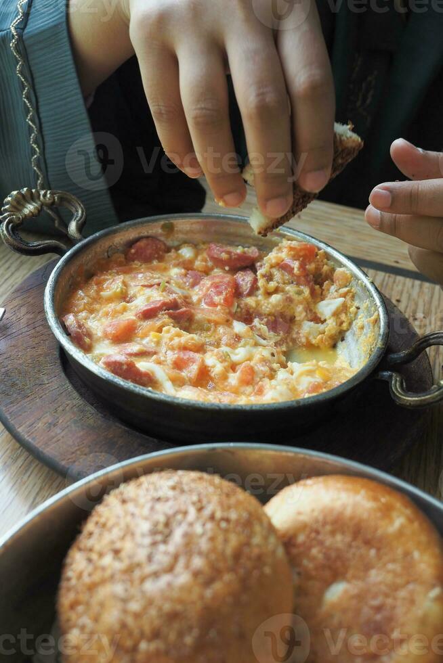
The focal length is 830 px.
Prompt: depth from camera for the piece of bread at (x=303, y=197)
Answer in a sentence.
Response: From the lens, the piece of bread at (x=303, y=197) is about 385 mm away.

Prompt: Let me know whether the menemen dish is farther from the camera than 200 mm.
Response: yes

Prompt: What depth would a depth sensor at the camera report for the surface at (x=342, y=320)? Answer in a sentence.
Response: The surface at (x=342, y=320) is at a depth of 423 mm.

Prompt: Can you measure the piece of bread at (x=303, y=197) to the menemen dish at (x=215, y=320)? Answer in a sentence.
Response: The Euclidean distance from the piece of bread at (x=303, y=197) to the menemen dish at (x=215, y=320) measures 77 mm.

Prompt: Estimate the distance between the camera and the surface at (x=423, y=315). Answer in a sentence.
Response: The camera is separated from the surface at (x=423, y=315) by 454 mm.

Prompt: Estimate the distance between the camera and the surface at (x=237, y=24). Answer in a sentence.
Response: Relative to the camera, the surface at (x=237, y=24) sits at a depth of 345 mm.

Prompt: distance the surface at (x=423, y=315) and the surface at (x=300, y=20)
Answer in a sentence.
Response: The direct distance between the surface at (x=423, y=315) and the surface at (x=300, y=20) works out to 179 mm.

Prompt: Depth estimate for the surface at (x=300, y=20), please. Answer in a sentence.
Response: The surface at (x=300, y=20) sits 351 mm from the camera.

